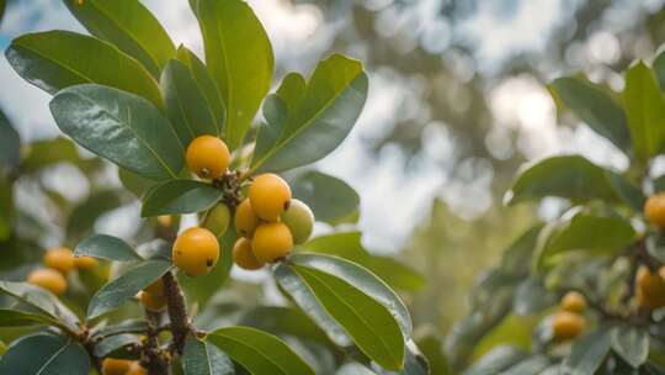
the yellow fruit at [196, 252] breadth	24 millimetres.
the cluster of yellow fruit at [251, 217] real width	71 millimetres.
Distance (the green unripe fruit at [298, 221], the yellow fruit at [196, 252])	60 millimetres.
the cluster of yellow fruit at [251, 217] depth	561 millimetres.
